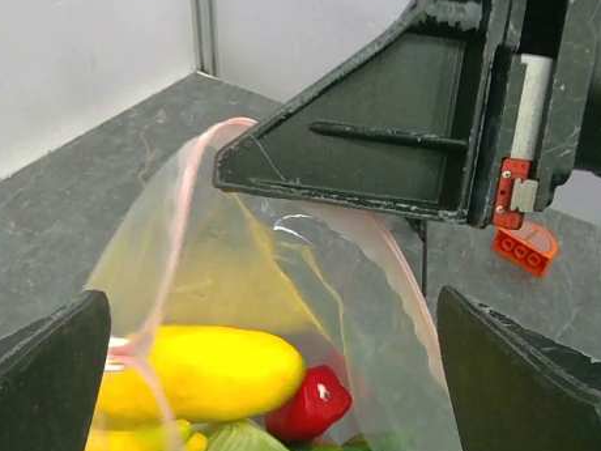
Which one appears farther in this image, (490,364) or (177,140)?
(177,140)

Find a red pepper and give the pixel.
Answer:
(310, 403)

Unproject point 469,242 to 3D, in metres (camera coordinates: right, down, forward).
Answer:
(0.195, 0.020, 0.661)

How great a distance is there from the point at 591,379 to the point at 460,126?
103mm

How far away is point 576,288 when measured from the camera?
2.023 feet

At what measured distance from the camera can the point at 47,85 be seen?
29.10 inches

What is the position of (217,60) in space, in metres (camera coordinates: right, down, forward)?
(-0.143, -0.281, 0.962)

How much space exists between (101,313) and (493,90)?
0.125 metres

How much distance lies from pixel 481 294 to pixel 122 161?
48.1 cm

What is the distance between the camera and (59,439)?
11.2 cm

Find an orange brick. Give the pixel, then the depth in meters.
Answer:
(525, 247), 0.620 meters

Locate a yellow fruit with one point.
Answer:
(205, 371)

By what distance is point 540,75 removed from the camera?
0.160 meters

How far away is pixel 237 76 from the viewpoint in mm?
954

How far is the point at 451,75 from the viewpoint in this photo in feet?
0.584

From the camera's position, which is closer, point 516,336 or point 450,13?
point 516,336

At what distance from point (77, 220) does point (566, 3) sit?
23.90 inches

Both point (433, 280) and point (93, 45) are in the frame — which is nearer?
point (433, 280)

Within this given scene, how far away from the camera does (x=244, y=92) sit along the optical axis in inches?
35.20

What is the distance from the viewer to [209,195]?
0.198 metres
